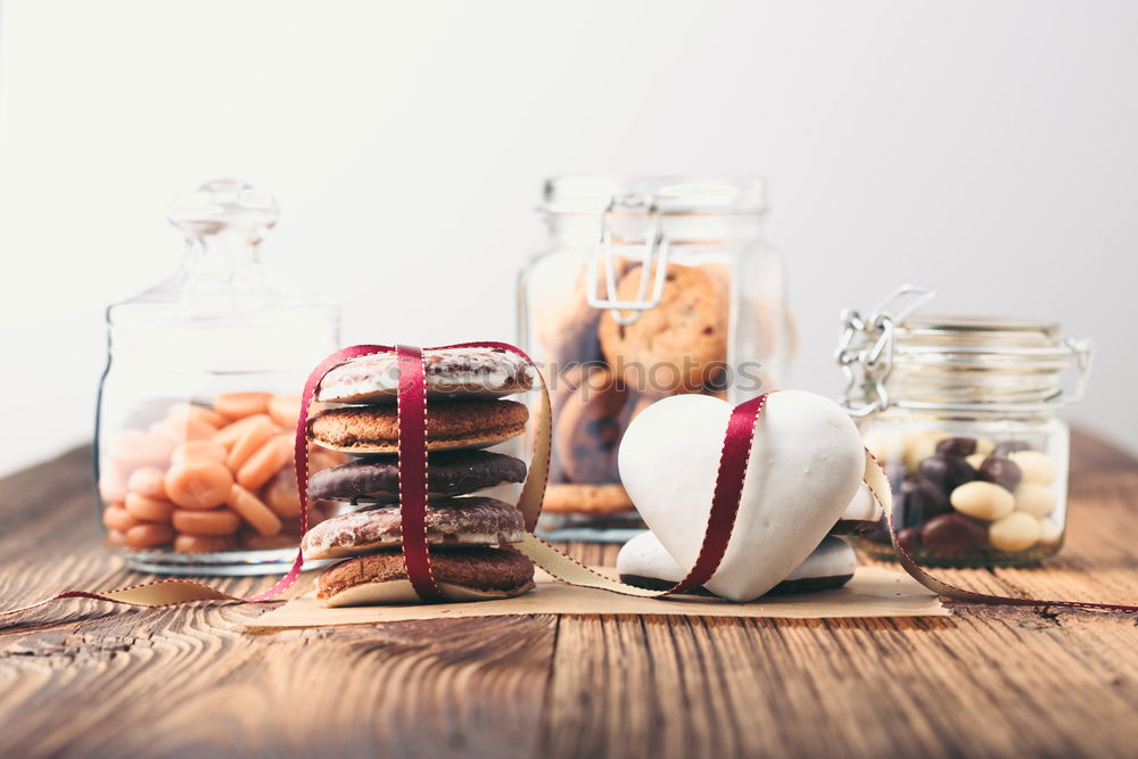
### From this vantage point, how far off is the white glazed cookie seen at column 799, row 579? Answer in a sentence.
Judging by eye, the white glazed cookie seen at column 799, row 579 is 0.607 meters from the camera.

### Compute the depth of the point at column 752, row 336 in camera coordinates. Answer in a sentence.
The point at column 752, row 336 is at a depth of 0.750 meters.

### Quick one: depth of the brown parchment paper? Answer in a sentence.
Judging by eye, the brown parchment paper is 0.596 meters from the camera.

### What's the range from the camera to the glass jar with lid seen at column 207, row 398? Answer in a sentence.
From the viewpoint of this photo, the glass jar with lid seen at column 207, row 398 is 0.672 meters away.

